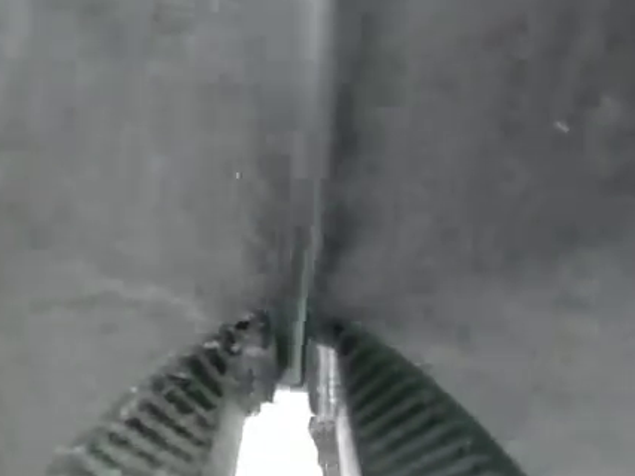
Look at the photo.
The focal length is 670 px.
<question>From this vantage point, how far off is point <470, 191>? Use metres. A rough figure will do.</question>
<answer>Looks like 0.11 m.</answer>
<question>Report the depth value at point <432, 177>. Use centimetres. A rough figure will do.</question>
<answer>I'd say 11 cm.</answer>
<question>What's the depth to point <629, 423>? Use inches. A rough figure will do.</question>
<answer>Depth: 6 in.</answer>
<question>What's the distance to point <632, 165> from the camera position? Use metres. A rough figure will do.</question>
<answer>Roughly 0.11 m.</answer>
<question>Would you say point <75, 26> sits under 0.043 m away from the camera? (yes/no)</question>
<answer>No.</answer>
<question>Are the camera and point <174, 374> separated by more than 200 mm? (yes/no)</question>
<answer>No.</answer>
